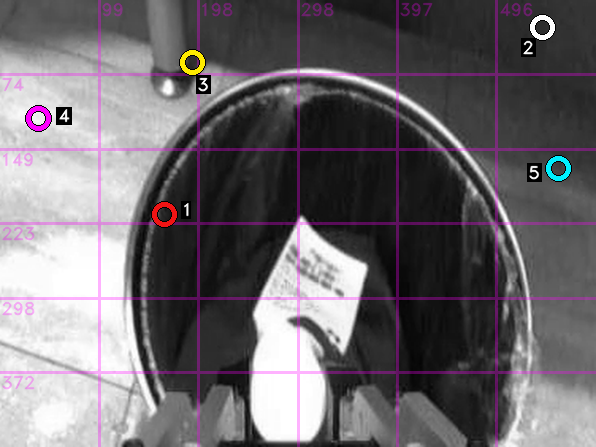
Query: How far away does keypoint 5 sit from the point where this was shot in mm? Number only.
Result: 709
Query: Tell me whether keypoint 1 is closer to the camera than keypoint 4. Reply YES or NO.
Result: YES
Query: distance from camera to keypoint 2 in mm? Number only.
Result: 463
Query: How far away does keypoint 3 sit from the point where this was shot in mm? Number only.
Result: 689
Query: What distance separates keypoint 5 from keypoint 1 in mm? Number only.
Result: 581
